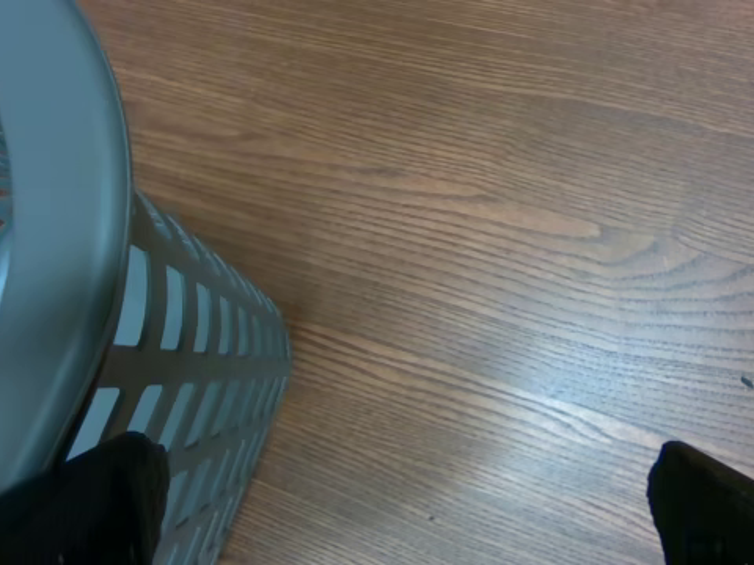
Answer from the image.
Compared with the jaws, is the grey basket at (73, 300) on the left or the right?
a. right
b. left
b

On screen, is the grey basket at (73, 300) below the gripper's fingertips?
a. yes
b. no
b

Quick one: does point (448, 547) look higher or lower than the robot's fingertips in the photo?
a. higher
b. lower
b

